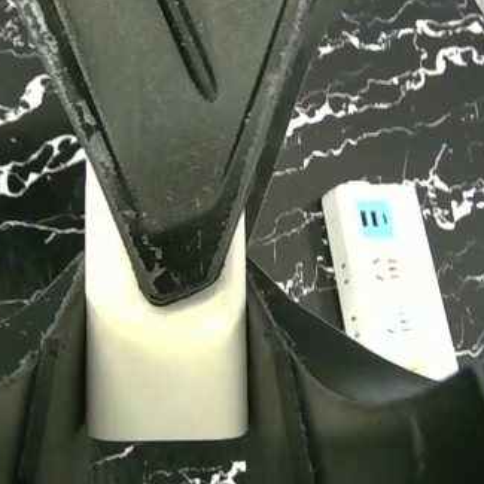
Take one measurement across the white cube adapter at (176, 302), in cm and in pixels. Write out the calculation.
Actual size: about 3.0 cm
Endpoints: (87, 304), (245, 302)
Apparent size = sqrt((245 - 87)^2 + (304 - 302)^2) = 158 px
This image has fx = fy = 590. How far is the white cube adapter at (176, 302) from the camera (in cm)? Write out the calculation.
Distance from the camera = focal length * actual size / apparent size = 590 * 3.0 / 158 = 11.2 cm
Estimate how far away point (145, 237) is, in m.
0.087
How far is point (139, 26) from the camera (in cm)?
8.5
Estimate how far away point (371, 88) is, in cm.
56.8
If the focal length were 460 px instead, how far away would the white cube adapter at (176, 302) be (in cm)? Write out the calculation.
Distance from the camera = focal length * actual size / apparent size = 460 * 3.0 / 158 = 8.7 cm
